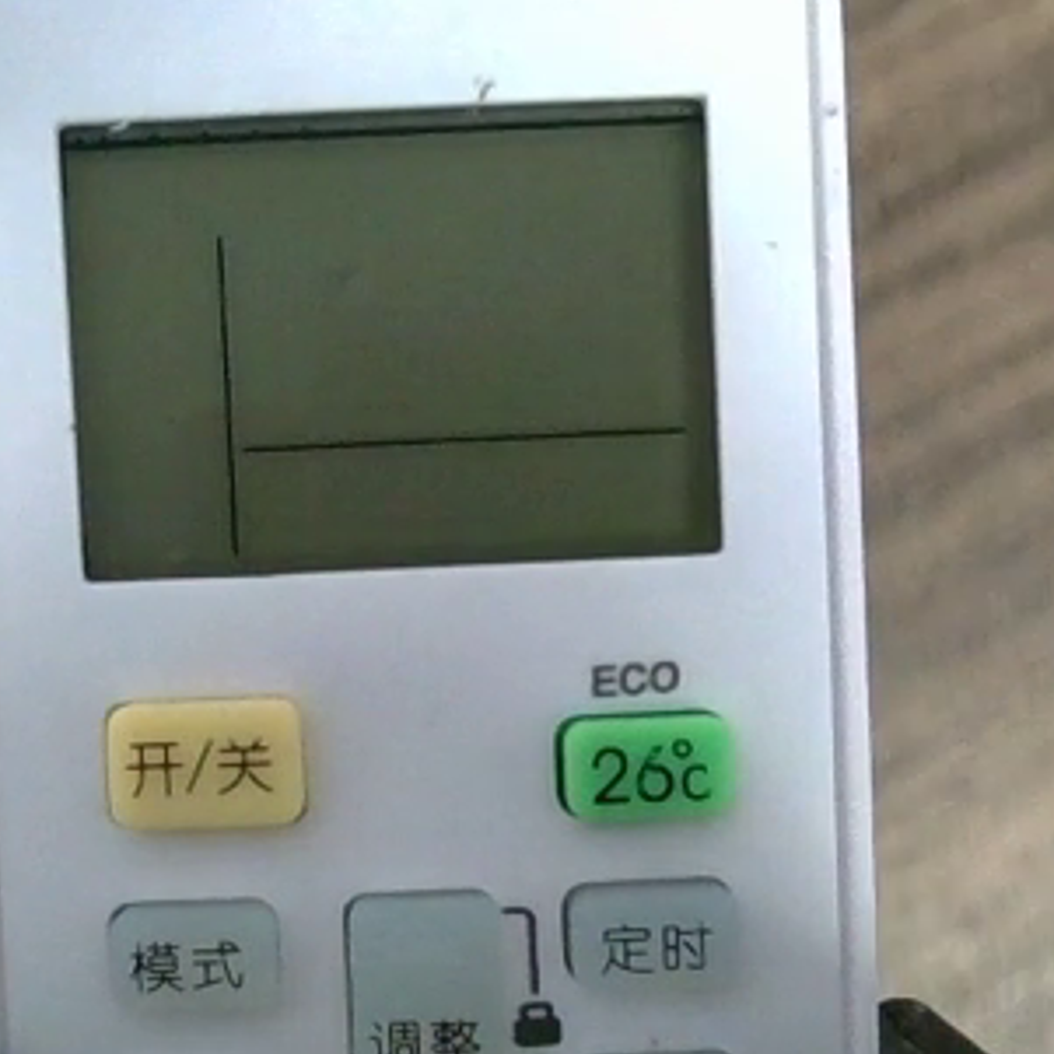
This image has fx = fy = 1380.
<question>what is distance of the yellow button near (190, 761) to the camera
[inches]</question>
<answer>approx. 3.3 inches</answer>
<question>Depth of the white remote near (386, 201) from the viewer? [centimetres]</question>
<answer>approx. 8.2 centimetres</answer>
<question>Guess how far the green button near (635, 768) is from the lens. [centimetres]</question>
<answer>approx. 8.3 centimetres</answer>
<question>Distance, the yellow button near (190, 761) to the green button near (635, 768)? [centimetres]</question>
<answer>approx. 2.7 centimetres</answer>
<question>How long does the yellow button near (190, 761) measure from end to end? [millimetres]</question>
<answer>approx. 12 millimetres</answer>
